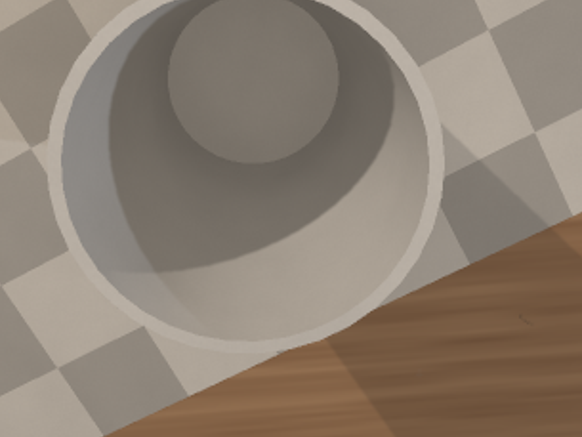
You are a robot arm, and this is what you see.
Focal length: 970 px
Distance of pixel x=296, y=205 from the lens?
a: 26.8 cm
b: 47.4 cm
=> a
How much distance separates the camera from the cup seen at x=245, y=161?
a: 30.0 cm
b: 65.9 cm
=> a
Range to pixel x=247, y=374?
a: 32.9 cm
b: 16.6 cm
=> a
depth from camera for pixel x=535, y=155
a: 7.2 cm
b: 30.6 cm
c: 14.8 cm
=> b
Could you check which is nearer to the camera, pixel x=159, y=166 or pixel x=208, y=390?
a: pixel x=159, y=166
b: pixel x=208, y=390
=> a
